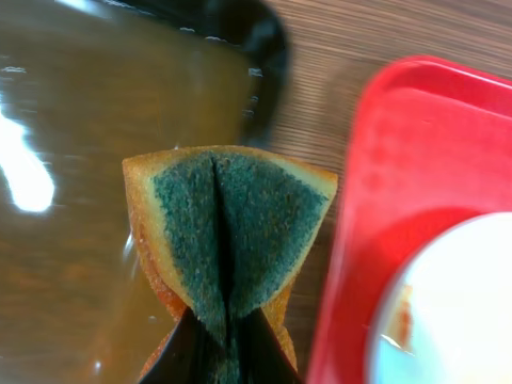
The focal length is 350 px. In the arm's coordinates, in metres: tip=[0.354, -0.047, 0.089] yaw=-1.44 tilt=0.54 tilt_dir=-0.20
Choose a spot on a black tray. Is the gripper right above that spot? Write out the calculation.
Black tray: pixel (11, 245)
Going straight down, the gripper lands at: (223, 315)
Error right in the picture ≈ -0.093 m
Error up in the picture ≈ 0.009 m
Picture right, in the arm's axes = (cos(yaw), sin(yaw)) = (cos(-1.44), sin(-1.44)) = (0.130, -0.991)
Picture up, in the arm's axes = (-sin(yaw), cos(yaw)) = (0.991, 0.130)
Move = error right × picture right + error up × picture up = -0.093 × (0.130, -0.991) + 0.009 × (0.991, 0.130) = (-0.003, 0.093) m
Goal = tip + move = (0.354, -0.047) + (-0.003, 0.093) = (0.351, 0.046) m
Length of the move = √((-0.003)² + 0.093²) = 0.093 m
Lined up (within 0.02 m)? 0.093 ≥ 0.02, so no
